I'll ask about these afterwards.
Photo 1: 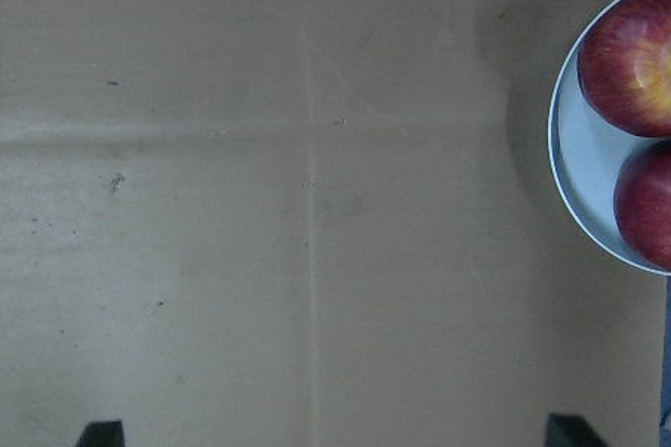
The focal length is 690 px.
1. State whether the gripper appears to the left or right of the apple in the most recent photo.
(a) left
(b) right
a
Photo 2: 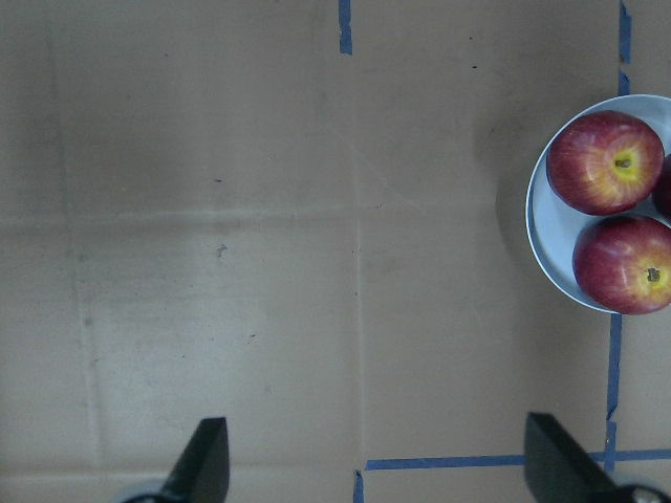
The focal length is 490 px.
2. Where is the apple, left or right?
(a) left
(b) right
b
